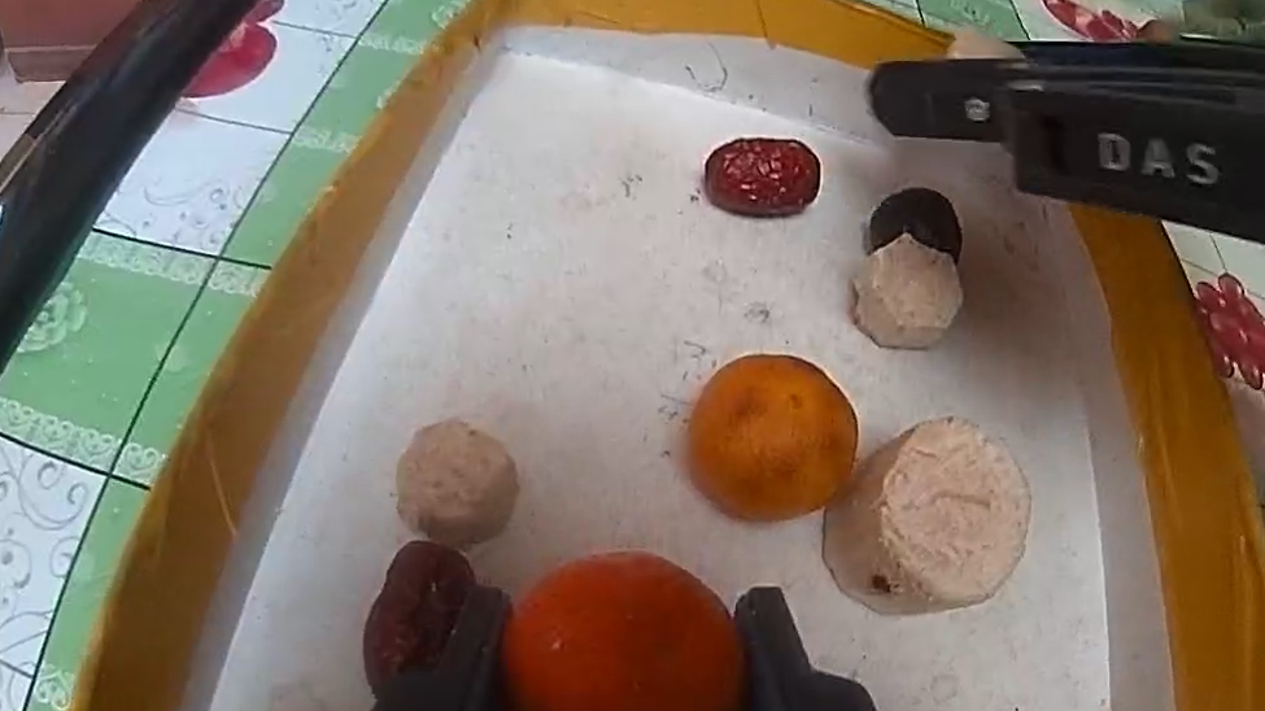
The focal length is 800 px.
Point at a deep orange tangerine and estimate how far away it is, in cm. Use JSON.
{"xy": [623, 674], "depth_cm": 9.3}
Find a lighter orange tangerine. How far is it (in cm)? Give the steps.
Pixel: (772, 433)
Opposite edges: (683, 437), (860, 437)
Size in pixels = 860 - 683 = 177 px
Actual size ≈ 3.3 cm
Distance = focal length × actual size / size in pixels = 800 × 3.3 / 177 = 14.9 cm
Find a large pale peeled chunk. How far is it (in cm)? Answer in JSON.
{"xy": [932, 518], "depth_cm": 13.3}
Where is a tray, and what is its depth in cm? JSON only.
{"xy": [1198, 421], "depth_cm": 14.2}
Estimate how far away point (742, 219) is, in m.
0.20
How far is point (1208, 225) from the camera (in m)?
0.09
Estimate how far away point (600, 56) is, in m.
0.22
